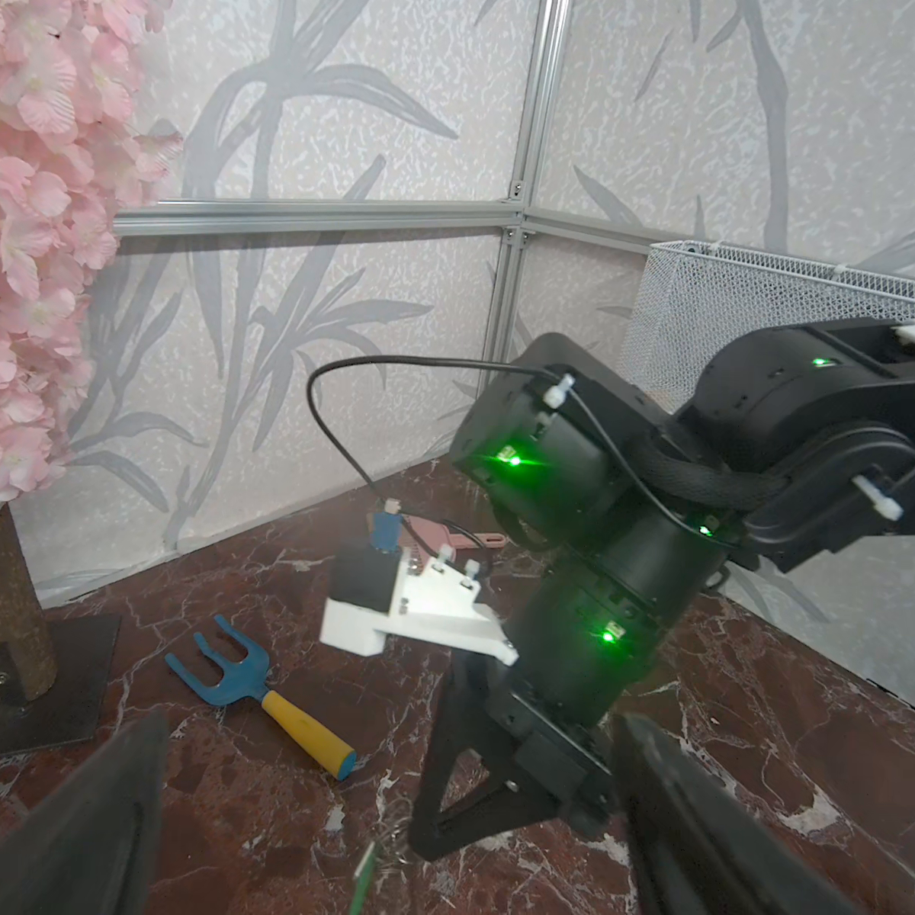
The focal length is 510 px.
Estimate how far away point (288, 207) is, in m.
0.580
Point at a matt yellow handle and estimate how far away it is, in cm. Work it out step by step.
Pixel: (319, 741)
Endpoints: (267, 694), (351, 769)
Apparent span = √((351 - 267)² + (769 - 694)²) = 113 px
Actual span ≈ 10.2 cm
Distance from the camera = focal length × actual span / apparent span = 510 × 10.2 / 113 = 46.0 cm
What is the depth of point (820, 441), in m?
0.174
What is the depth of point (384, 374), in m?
0.834
